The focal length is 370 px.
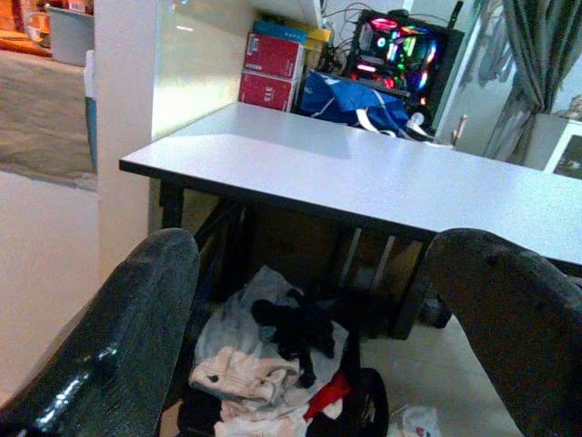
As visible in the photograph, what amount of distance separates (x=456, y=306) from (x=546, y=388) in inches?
1.13

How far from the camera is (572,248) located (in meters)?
0.488

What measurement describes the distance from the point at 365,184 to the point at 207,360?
0.454m

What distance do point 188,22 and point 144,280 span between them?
61.2 centimetres

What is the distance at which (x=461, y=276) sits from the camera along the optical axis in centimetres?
9.0

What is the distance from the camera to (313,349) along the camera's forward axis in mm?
808

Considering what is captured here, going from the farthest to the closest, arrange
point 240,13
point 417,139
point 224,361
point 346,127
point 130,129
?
1. point 417,139
2. point 346,127
3. point 240,13
4. point 224,361
5. point 130,129

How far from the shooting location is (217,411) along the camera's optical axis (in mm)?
684

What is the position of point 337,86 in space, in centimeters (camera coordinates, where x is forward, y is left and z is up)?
(109.0, -13.9, 38.4)

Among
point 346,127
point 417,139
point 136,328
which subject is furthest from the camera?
point 417,139

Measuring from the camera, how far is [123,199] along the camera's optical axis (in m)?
0.582

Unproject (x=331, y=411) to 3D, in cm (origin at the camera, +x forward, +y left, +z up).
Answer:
(73.3, -8.1, -39.0)

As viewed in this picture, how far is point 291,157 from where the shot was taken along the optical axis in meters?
0.610

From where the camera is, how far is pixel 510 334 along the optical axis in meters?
0.073

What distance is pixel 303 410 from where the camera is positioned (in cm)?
70.7

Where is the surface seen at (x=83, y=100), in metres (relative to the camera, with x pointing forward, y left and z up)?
(0.526, 0.300, 0.166)

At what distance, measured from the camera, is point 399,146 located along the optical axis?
92.4 cm

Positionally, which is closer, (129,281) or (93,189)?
(129,281)

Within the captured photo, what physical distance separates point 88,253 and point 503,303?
2.292 ft

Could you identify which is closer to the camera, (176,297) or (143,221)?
(176,297)

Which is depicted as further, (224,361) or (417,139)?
(417,139)

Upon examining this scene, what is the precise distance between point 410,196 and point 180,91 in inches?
16.11

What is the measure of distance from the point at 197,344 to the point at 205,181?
1.389ft
